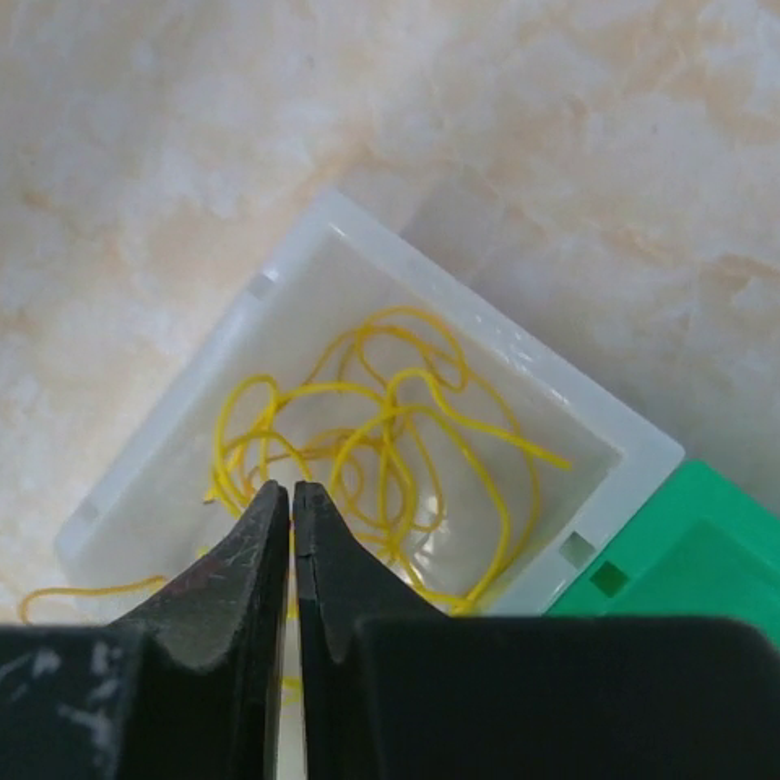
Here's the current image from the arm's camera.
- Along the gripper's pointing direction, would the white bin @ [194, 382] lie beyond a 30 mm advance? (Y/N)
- Y.
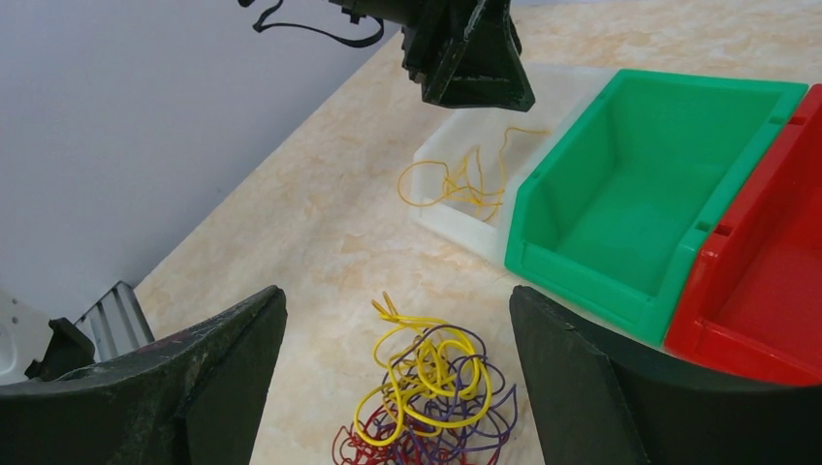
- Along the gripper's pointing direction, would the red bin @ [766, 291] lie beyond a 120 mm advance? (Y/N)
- N.
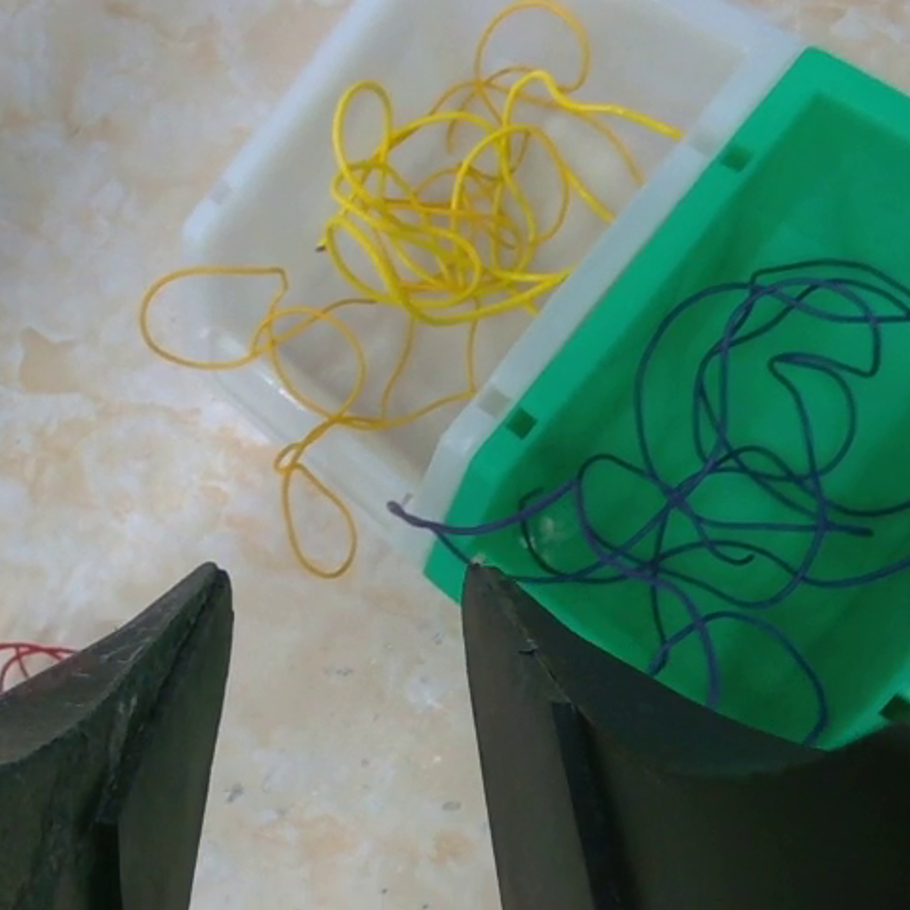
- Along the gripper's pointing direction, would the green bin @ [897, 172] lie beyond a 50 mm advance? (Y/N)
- Y.
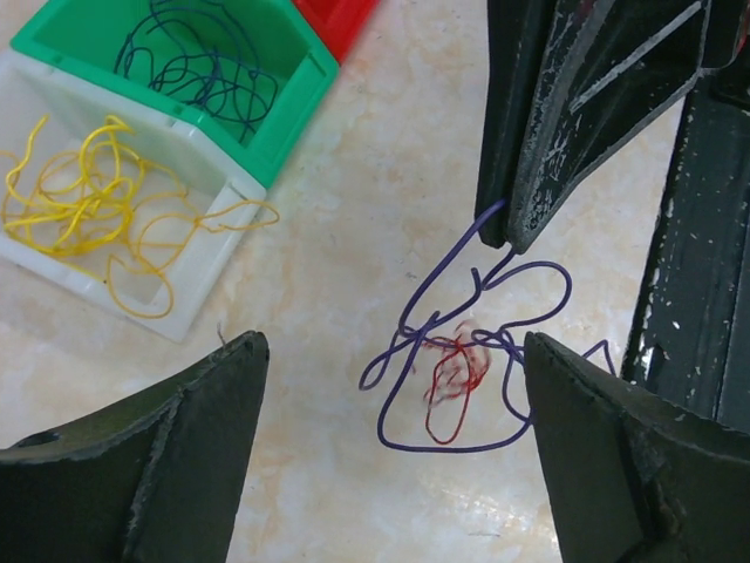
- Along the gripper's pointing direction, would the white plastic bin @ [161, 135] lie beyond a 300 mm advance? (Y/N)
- N.
